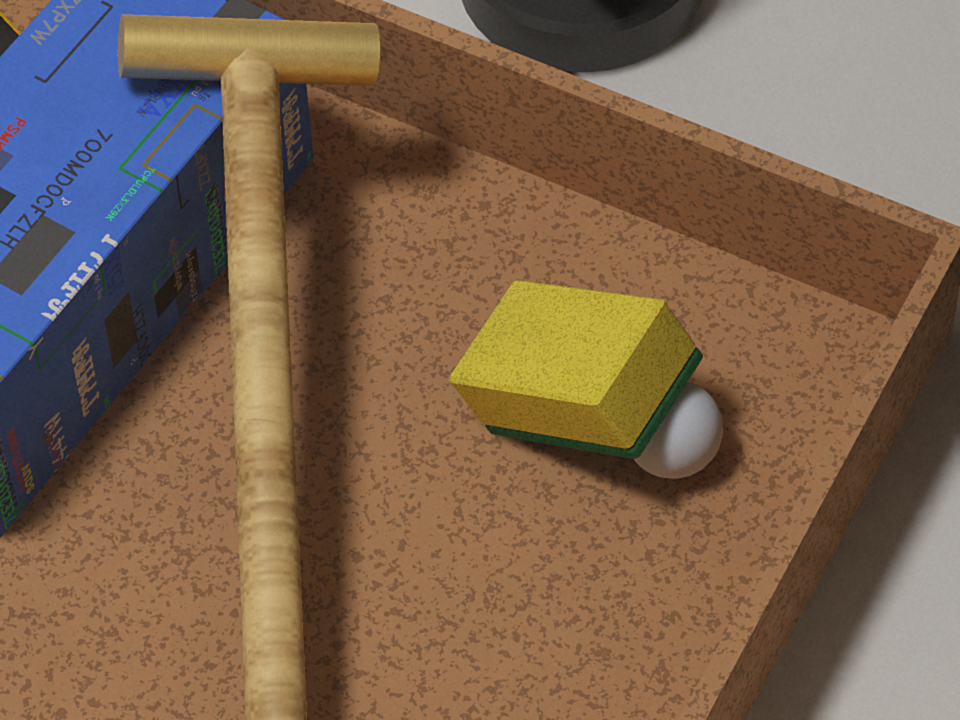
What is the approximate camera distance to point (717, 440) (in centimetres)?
156.7

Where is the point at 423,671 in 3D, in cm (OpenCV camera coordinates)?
(-2.4, 13.0, 153.9)

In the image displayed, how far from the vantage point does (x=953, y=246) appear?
156.4cm

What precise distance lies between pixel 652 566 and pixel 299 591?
0.164 metres

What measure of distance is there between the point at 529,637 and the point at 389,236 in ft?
0.710

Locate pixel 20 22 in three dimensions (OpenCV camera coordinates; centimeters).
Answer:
(-21.7, -15.9, 173.4)

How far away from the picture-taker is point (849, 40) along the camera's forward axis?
5.648 feet

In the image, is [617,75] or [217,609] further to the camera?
[617,75]

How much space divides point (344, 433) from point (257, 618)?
147mm

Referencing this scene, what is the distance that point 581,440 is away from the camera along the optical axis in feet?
5.101

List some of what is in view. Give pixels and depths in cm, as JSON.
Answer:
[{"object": "sponge", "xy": [577, 368], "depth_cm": 153.8}]

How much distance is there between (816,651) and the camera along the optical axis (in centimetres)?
154.3

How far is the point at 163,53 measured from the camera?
1.562 m

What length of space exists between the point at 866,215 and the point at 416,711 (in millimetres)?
288

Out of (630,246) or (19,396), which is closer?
(19,396)

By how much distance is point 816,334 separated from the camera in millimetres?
1628

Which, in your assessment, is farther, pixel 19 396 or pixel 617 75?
pixel 617 75

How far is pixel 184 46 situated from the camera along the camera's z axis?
5.131ft
